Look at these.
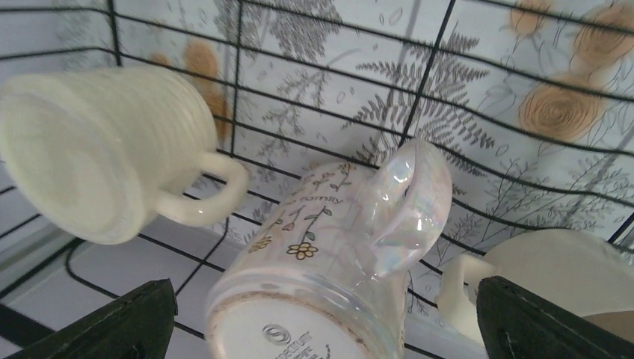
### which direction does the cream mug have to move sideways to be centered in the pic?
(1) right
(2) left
(1) right

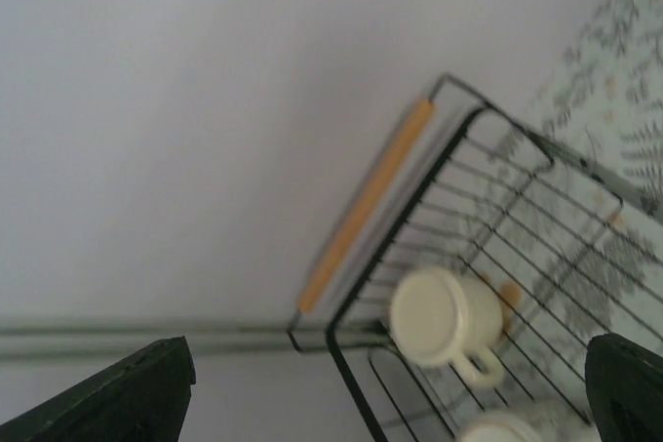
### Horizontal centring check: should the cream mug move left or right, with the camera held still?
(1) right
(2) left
(2) left

